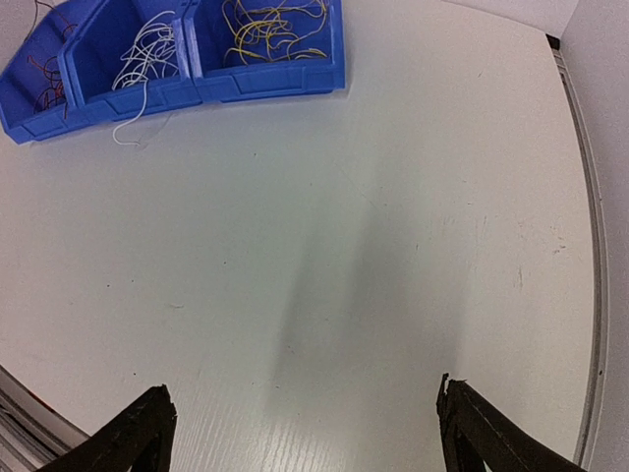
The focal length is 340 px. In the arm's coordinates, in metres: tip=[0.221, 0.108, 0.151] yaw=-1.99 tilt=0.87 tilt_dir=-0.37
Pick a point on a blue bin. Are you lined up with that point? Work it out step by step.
Blue bin: pixel (221, 78)
Spot straight below the gripper: (320, 388)
Offset right in the image ~ -0.086 m
Offset up in the image ~ 0.280 m
Image right, in the arm's axes = (cos(yaw), sin(yaw)) = (cos(-1.99), sin(-1.99)) = (-0.407, -0.913)
Image up, in the arm's axes = (-sin(yaw), cos(yaw)) = (0.913, -0.407)
Move = offset right * image right + offset up * image up = -0.086 * (-0.407, -0.913) + 0.280 * (0.913, -0.407) = (0.291, -0.035) m
Goal = tip + move = (0.221, 0.108) + (0.291, -0.035) = (0.512, 0.073) m
Distance to move = sqrt(0.291**2 + (-0.035)**2) = 0.293 m
Lined up (within 0.02 m)? 0.293 >= 0.02, so no
